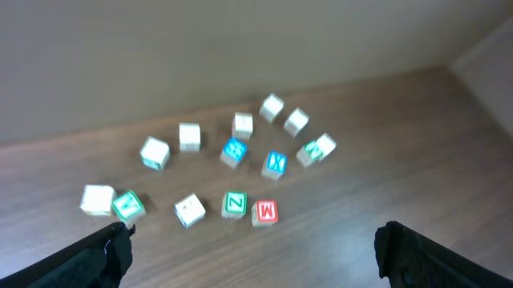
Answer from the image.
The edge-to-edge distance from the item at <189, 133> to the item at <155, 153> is 0.018 m.
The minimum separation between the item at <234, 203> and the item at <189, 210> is 0.025 m.
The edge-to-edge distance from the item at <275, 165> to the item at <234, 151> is 0.034 m.
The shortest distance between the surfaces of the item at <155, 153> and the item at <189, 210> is 0.062 m.
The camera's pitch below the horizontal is 57 degrees.
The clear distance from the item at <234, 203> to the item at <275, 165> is 0.057 m.
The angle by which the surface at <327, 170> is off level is 0 degrees.
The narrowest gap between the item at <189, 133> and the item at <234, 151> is 0.034 m.
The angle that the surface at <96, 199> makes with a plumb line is 87 degrees.
